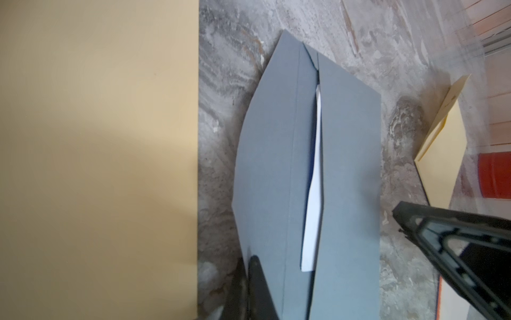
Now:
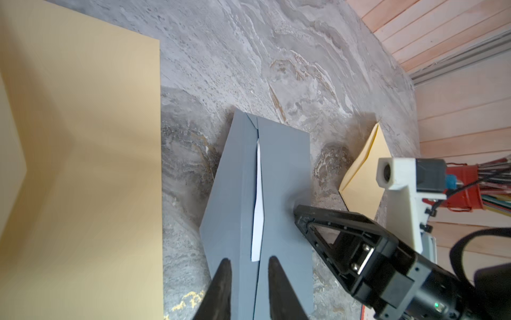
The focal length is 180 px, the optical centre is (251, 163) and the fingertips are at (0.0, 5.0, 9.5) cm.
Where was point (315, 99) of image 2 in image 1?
[390, 34]
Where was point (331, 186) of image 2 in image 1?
[406, 153]
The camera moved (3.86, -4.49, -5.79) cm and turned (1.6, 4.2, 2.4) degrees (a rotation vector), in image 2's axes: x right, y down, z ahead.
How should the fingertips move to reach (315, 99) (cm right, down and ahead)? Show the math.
Same point in image 1: (390, 34)
Lens distortion: small
Without the rotation = (390, 34) rotated by (-1.6, -4.2, -2.4) degrees = (363, 43)
Disparity in y = 43 − 99 = -56 px
Pixels from centre = 43 − 163 = -120 px
Depth = (focal length × move down − pixels from centre × move ahead) ÷ disparity = (180 × (-4.49) − (-120) × (-5.79)) ÷ (-56) = (-808.2 − 694.8) ÷ (-56) = -1503 ÷ (-56) = 26.8 cm
Right of the camera ≈ 9.6 cm
Down from the camera ≈ -8.9 cm
From the fingertips = (right, down, depth) − fingertips = (9.6, -8.9, 26.8) − (0.0, 5.0, 9.5) = (9.6, -13.9, 17.3) cm
Between the fingers? no
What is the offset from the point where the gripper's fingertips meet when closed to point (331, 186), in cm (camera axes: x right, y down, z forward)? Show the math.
Same point in image 1: (406, 153)
Lens distortion: small
Without the rotation = (406, 153) rotated by (-1.6, -4.2, -2.4) degrees = (384, 153)
Disparity in x = 384 − 331 = 53 px
Pixels from centre = 384 − 251 = 133 px
Depth = (focal length × move right − pixels from centre × move ahead) ÷ disparity = (180 × 3.86 − 133 × (-5.79)) ÷ 53 = (694.8 − (-770.07)) ÷ 53 = 1464.87 ÷ 53 = 27.6 cm
Right of the camera = (x − centre x) × depth ÷ focal length = (331 − 251) × 27.6 ÷ 180 = 12.3 cm
Down from the camera = (y − centre y) × depth ÷ focal length = (186 − 163) × 27.6 ÷ 180 = 3.5 cm
From the fingertips = (right, down, depth) − fingertips = (12.3, 3.5, 27.6) − (0.0, 5.0, 9.5) = (12.3, -1.5, 18.1) cm
Between the fingers? no
